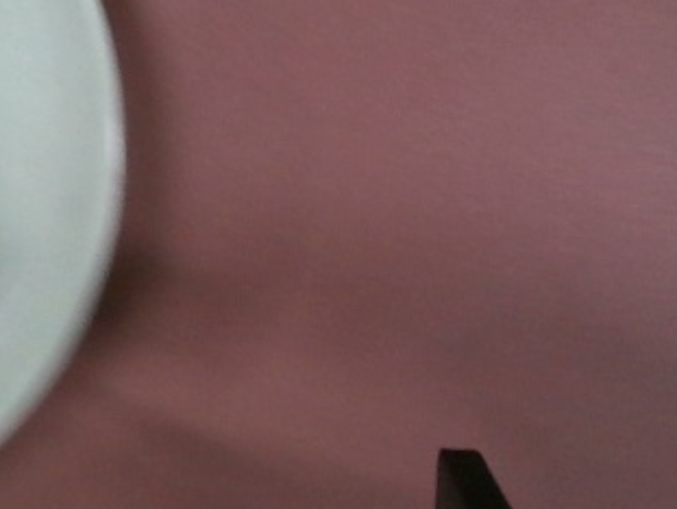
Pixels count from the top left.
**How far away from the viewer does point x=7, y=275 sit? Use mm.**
The camera is 206 mm from point x=7, y=275.

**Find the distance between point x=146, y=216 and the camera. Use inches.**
Somewhere near 8.3 in.

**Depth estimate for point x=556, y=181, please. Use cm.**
Maybe 22.1 cm.

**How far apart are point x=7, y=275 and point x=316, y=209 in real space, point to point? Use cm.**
It comes to 8.0 cm.

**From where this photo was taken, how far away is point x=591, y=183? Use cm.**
That's 22.2 cm.

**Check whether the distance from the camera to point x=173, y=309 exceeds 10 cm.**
Yes

